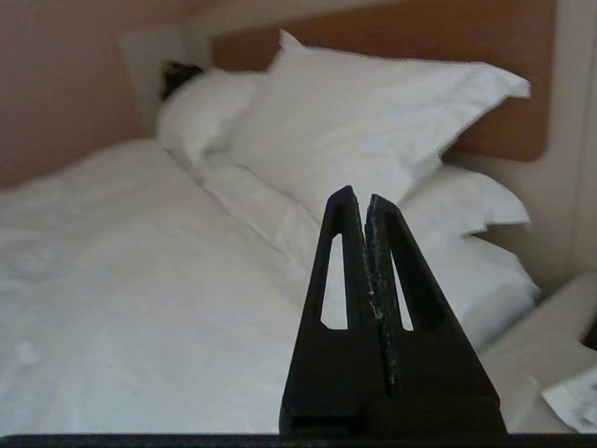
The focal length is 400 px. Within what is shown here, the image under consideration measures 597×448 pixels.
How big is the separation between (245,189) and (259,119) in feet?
0.598

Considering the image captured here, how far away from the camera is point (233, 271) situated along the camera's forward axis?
0.679 m

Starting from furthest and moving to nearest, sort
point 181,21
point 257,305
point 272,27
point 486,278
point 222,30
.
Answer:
1. point 181,21
2. point 222,30
3. point 272,27
4. point 486,278
5. point 257,305

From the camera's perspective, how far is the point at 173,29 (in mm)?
2442

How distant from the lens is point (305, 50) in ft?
3.622

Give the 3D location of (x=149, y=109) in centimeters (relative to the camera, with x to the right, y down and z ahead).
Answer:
(-89.6, -69.1, 252.2)

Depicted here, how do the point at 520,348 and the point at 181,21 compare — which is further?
the point at 181,21

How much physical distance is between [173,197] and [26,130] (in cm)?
170.7

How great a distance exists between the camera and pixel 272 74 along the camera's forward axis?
1.106 meters

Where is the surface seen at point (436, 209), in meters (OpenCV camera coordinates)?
(0.280, -0.029, 0.791)

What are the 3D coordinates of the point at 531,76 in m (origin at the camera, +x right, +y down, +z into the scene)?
(0.428, -0.271, 0.699)

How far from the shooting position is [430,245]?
0.777 m

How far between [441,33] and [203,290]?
0.703m

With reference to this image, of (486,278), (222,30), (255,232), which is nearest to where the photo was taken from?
(486,278)

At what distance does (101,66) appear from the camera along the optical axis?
2.365m

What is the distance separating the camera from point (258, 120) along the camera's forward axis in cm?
103.7

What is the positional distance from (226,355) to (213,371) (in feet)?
0.084

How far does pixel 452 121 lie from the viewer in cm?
69.7

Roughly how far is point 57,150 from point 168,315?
218.6 cm

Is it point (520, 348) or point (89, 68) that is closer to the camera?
point (520, 348)

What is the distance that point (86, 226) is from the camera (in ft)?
3.394

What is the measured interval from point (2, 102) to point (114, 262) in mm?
1973

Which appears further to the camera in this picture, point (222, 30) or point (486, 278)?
point (222, 30)
